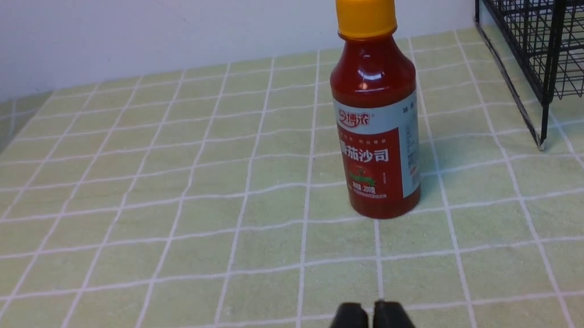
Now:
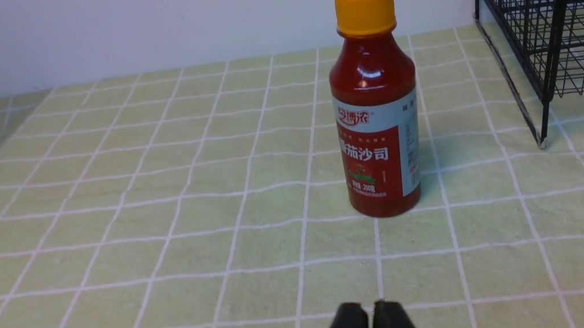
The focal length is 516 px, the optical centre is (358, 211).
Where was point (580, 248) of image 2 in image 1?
[580, 250]
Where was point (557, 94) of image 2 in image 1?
[557, 96]
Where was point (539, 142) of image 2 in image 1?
[539, 143]
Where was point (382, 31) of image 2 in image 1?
[383, 33]
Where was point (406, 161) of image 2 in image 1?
[406, 162]
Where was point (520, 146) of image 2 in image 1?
[520, 148]
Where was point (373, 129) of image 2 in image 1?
[374, 131]
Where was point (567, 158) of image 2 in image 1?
[566, 159]
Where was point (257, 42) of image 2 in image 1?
[258, 44]
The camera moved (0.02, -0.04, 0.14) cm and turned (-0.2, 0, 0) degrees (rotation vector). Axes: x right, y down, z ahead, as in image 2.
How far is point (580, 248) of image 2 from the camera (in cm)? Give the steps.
Same point in image 1: (580, 250)
Lens distortion: small
Corrected for the turn = (580, 250) rotated by (0.2, 0, 0) degrees = (580, 248)
Shift in x = 580 − 580 = 0 px, too small to triangulate
Depth by eye ≈ 30.6 cm
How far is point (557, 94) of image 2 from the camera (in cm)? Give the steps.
Same point in image 1: (557, 96)
Lens distortion: small
Corrected for the turn = (557, 96) rotated by (0.2, 0, 0) degrees = (557, 94)
Shift in x = 557 − 557 = 0 px, too small to triangulate
Depth by eye ≈ 42.7 cm
